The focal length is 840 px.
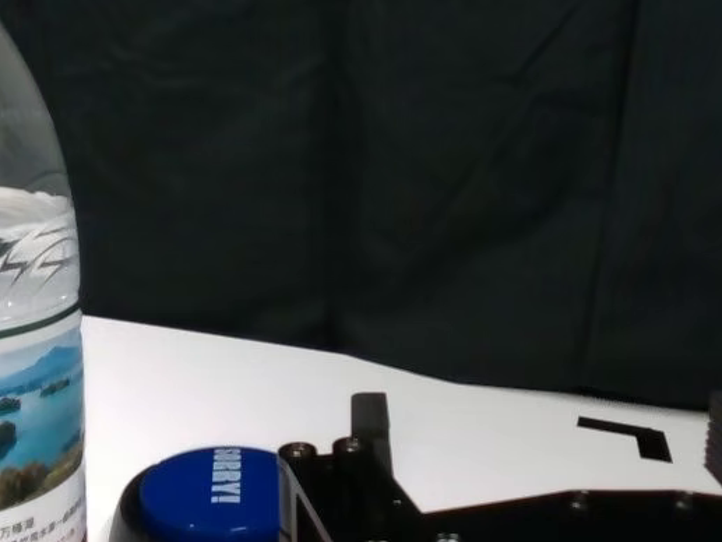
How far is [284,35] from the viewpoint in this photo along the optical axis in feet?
1.691

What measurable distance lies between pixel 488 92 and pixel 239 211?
183 mm

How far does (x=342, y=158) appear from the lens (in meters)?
0.531

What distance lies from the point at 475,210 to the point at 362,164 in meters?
0.077

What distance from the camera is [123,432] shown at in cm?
43.6

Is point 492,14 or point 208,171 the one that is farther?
point 208,171

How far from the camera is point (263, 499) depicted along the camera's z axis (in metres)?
0.308

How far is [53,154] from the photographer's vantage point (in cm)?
21.5

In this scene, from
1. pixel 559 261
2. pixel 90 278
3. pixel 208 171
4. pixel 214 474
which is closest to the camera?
pixel 214 474

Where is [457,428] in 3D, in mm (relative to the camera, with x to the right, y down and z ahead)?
(53, 87, 466)

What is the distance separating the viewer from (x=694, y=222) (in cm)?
46.5

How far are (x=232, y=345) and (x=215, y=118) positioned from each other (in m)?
0.151

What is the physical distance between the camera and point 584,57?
456 mm

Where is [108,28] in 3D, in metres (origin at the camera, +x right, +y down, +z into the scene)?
(-0.155, -0.149, 0.523)

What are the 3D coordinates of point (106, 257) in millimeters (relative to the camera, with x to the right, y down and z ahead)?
(-176, -9, 586)

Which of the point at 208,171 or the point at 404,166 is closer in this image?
the point at 404,166

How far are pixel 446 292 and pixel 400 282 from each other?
0.101ft

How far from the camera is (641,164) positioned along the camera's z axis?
1.519ft

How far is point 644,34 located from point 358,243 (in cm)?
20.6

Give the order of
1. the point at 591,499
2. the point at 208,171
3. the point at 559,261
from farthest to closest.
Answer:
the point at 208,171 → the point at 559,261 → the point at 591,499

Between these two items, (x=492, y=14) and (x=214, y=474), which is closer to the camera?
(x=214, y=474)

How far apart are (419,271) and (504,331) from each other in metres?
0.063

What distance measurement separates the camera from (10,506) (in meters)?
0.213
